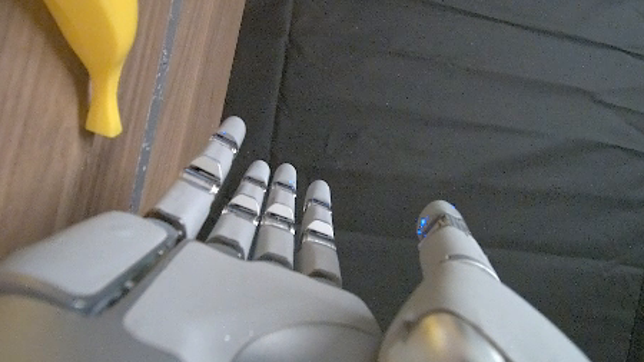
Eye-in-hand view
Estimate the camera's range to the spot at pixel 640,46. In cm, please. Say it as you would aloud. Answer: Sixty-three centimetres
Estimate the camera's range to the spot at pixel 540,302. In cm, please. Say it as you would aloud. Answer: Sixty-one centimetres
Estimate the camera's range to the spot at pixel 355,216. In cm, please. Say it as you would aloud. Answer: Fifty-four centimetres
Estimate the camera's range to the spot at pixel 109,185. In cm, please. Say it as you would aloud. Answer: Nineteen centimetres
Estimate the camera's range to the spot at pixel 321,67. In cm, please. Say it as you would aloud. Answer: Fifty-three centimetres
Estimate the camera's range to the spot at pixel 72,92. In cm, please. Say it as you would aloud. Answer: Fourteen centimetres
Tell me the distance between the camera and the spot at pixel 328,59. In cm, please. Say it as you would aloud. Answer: Fifty-three centimetres
